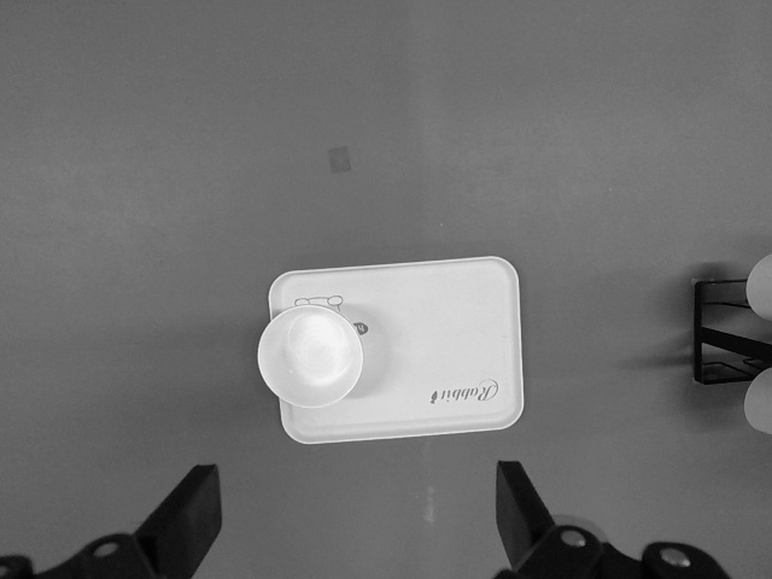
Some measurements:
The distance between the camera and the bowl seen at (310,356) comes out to 57.0 cm.
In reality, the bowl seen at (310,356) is 11.9 cm wide.
